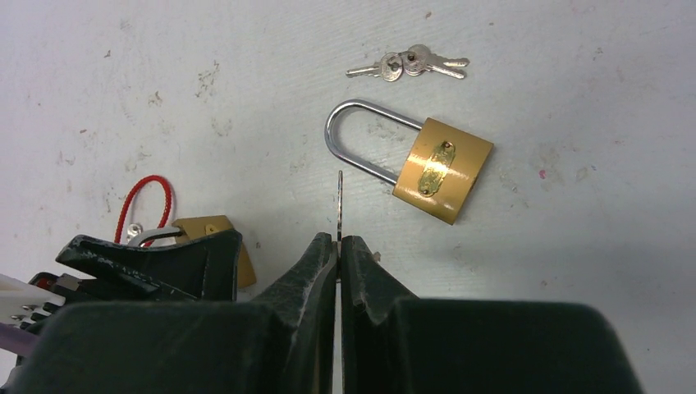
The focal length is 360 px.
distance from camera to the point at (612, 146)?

201 mm or so.

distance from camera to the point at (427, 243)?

245 mm or so.

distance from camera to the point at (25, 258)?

458 mm or so.

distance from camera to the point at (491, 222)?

228 mm or so.

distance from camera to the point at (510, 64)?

223 mm or so.

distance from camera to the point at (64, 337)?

32 mm or so.

